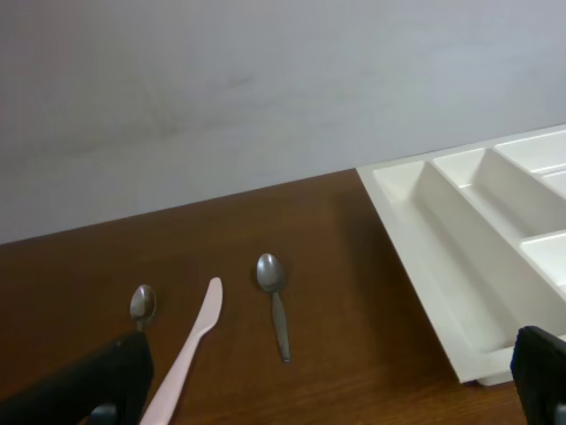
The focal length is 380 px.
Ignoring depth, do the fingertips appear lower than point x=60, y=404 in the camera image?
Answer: No
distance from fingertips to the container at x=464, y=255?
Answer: Around 32.8 cm
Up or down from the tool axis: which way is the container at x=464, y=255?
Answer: Down
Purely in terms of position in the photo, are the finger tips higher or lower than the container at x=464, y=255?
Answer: Lower
